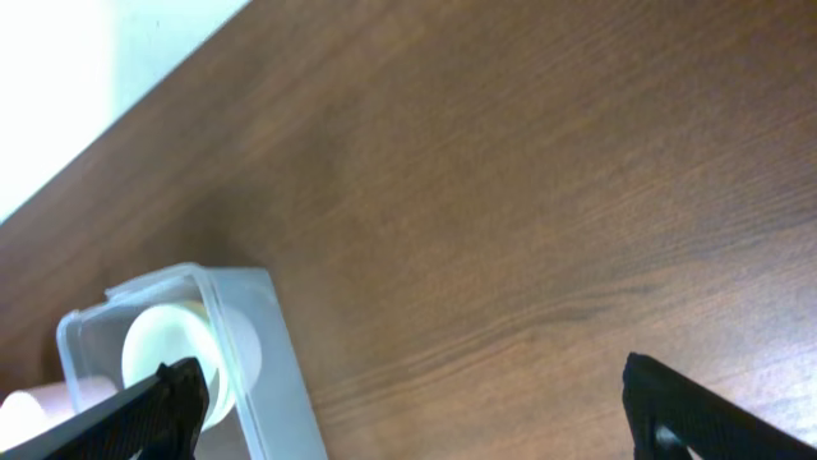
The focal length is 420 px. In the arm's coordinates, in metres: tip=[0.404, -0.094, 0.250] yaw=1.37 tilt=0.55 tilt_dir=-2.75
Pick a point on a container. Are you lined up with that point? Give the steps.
Container: at (268, 428)
Where the gripper would land: (509, 278)
Gap right in the image ≈ -0.183 m
Gap up in the image ≈ -0.124 m
Image right, in the arm's axes = (cos(yaw), sin(yaw)) = (cos(1.37), sin(1.37)) = (0.199, 0.980)
Image up, in the arm's axes = (-sin(yaw), cos(yaw)) = (-0.980, 0.199)
Move = gap right · image right + gap up · image up = -0.183 · (0.199, 0.980) + (-0.124) · (-0.980, 0.199) = (0.085, -0.204) m
New position = tip + move = (0.404, -0.094) + (0.085, -0.204) = (0.489, -0.298) m
Length of the move = √(0.085² + (-0.204)²) = 0.221 m
Lined up (within 0.02 m)? 0.221 ≥ 0.02, so no
